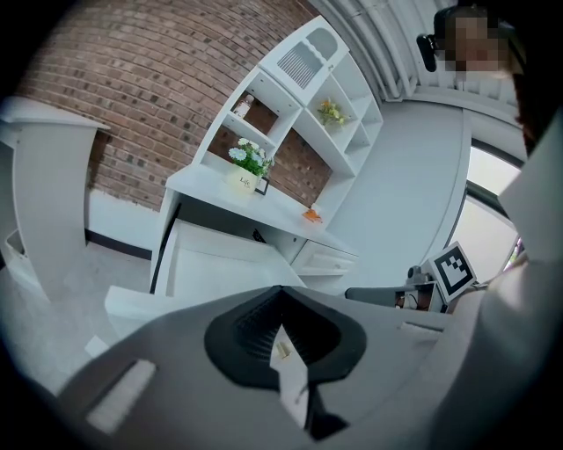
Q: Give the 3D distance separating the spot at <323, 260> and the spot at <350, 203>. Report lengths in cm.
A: It comes to 98 cm.
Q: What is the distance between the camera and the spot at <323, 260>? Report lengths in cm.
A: 53 cm.
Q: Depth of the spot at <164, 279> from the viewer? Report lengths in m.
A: Maybe 0.16 m.
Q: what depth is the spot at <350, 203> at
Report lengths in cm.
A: 127 cm from the camera.
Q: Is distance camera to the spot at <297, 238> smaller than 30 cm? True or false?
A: False.
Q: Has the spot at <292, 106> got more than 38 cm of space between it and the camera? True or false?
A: True.
